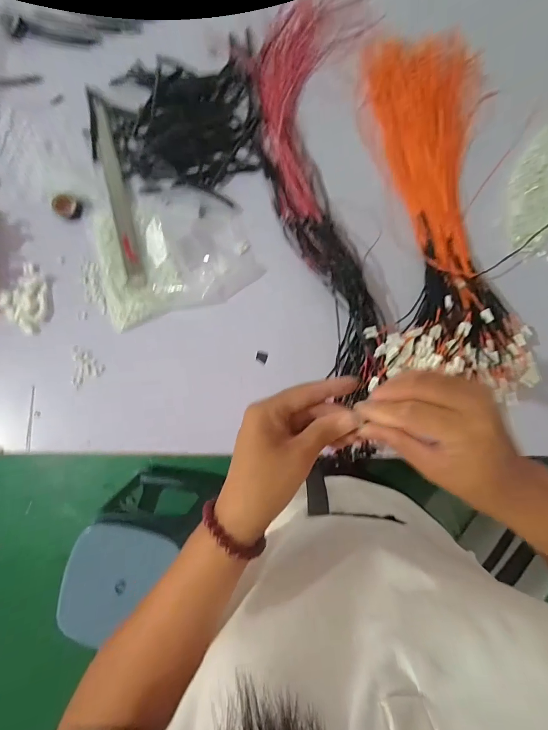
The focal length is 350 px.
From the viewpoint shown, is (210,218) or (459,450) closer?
(459,450)

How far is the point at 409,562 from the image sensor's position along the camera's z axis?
0.242m

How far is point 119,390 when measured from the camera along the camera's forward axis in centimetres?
55.4

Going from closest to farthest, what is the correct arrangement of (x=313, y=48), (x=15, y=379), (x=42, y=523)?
1. (x=15, y=379)
2. (x=313, y=48)
3. (x=42, y=523)

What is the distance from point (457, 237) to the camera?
56.6cm

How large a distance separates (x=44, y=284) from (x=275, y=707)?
61.4 centimetres

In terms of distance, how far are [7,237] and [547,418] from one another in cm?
91.5

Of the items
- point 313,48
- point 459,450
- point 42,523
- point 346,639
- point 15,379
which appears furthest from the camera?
point 42,523

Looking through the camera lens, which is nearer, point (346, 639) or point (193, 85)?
point (346, 639)

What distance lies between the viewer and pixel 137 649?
25.2 centimetres

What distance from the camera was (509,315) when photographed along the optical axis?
54.8 cm

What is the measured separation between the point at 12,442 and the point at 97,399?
0.142 metres

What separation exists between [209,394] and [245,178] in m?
0.363

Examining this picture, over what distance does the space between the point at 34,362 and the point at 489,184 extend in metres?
0.803

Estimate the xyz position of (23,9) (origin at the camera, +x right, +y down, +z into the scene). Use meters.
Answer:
(-0.431, -0.611, 0.606)

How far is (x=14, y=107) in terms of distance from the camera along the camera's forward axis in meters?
0.586

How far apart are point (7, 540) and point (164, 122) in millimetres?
1558

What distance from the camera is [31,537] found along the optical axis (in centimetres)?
137.8

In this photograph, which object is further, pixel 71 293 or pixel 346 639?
pixel 71 293

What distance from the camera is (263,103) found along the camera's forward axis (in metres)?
0.582

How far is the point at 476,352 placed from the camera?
50.8 centimetres

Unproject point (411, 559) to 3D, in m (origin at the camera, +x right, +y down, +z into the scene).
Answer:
(0.096, 0.136, 0.246)

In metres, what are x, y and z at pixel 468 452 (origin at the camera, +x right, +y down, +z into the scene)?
(0.124, 0.056, 0.225)
